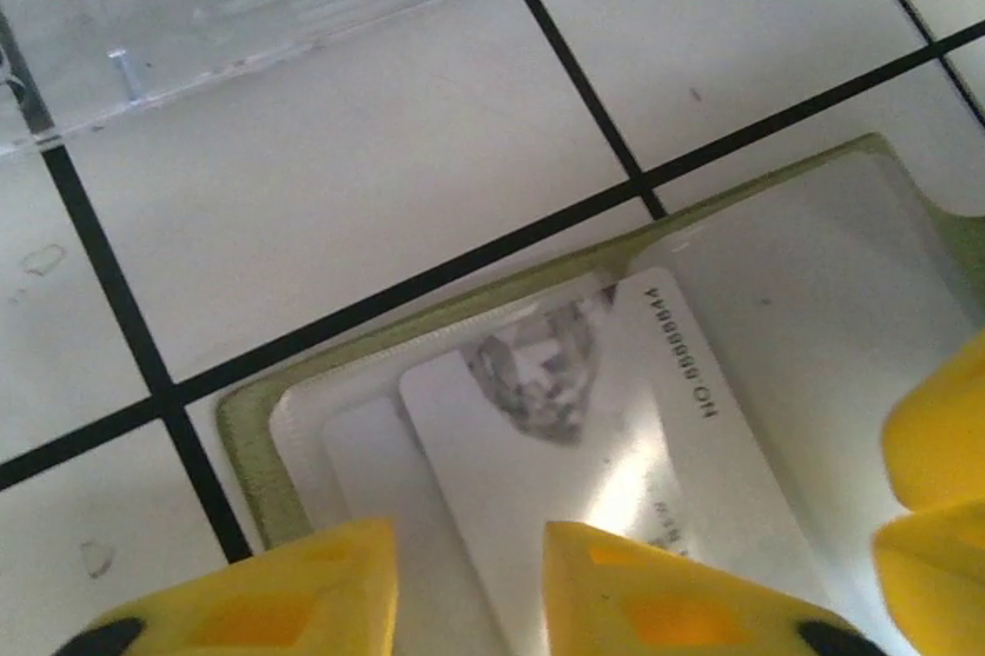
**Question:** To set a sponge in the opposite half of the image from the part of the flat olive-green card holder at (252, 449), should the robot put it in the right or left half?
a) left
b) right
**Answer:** b

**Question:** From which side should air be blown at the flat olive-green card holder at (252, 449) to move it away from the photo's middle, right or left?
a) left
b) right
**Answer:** b

